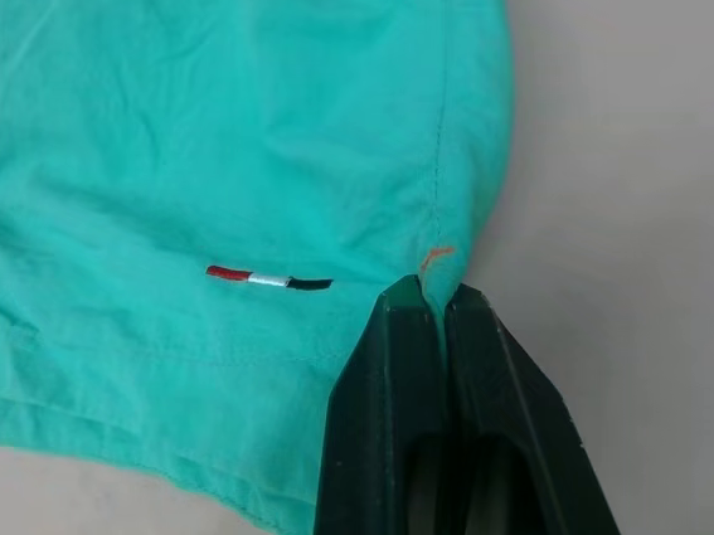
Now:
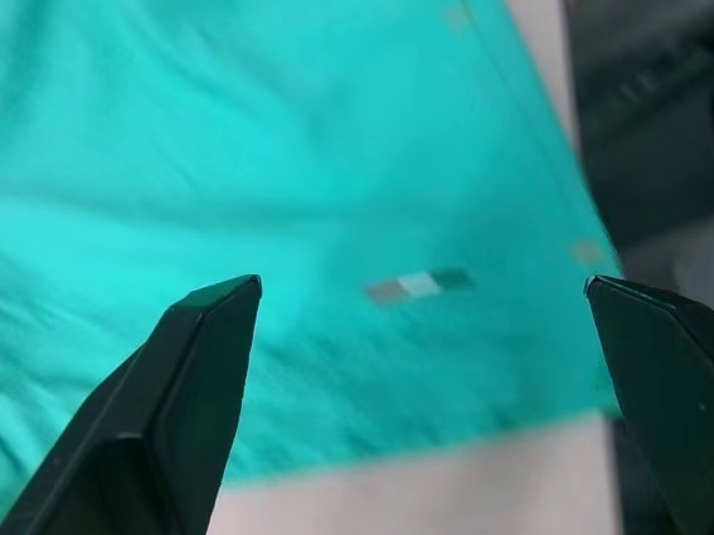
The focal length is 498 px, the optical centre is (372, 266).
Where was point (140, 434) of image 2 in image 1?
on the gripper
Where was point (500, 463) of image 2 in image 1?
out of view
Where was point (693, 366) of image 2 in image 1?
on the gripper
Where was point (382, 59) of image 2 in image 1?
out of view
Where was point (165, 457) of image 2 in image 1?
on the gripper
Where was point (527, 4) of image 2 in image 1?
out of view
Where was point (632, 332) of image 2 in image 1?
on the gripper
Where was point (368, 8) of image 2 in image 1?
out of view
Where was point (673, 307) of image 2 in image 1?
on the gripper
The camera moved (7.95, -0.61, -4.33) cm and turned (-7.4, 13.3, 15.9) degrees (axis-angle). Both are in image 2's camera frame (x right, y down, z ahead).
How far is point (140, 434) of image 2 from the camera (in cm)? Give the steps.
Match in image 1: it moves with the camera, so can't triangulate
Depth by eye ~ 5.8 cm
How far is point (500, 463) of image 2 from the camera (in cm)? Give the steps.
Match in image 1: out of view, so can't triangulate
Depth by eye ~ 15.7 cm
